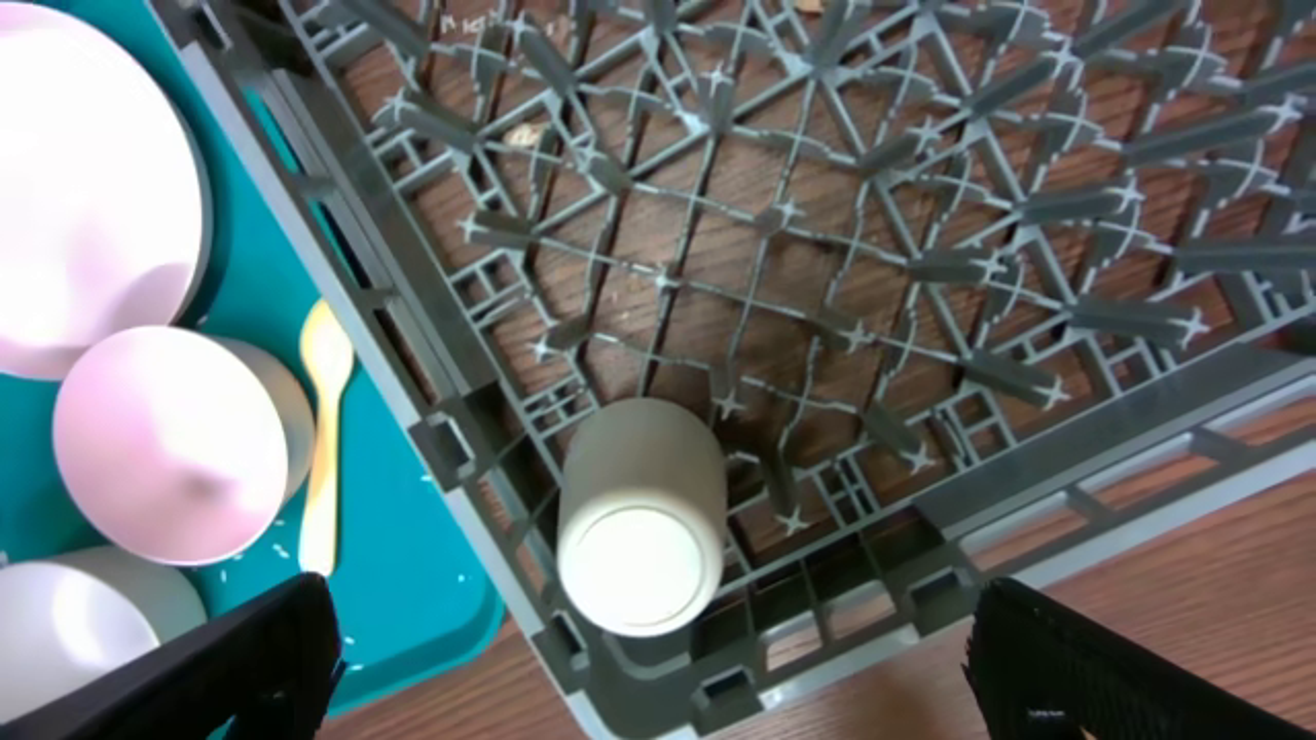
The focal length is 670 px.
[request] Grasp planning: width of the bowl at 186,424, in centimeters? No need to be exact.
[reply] 12 centimeters.
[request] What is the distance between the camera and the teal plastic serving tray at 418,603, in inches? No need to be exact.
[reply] 15 inches.
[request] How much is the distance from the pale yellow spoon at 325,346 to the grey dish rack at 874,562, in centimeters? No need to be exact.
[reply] 29 centimeters.
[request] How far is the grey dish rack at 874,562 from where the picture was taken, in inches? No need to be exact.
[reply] 12 inches.
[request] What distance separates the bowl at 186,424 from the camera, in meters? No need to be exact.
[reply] 0.36 meters.
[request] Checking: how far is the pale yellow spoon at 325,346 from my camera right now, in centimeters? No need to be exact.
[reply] 35 centimeters.
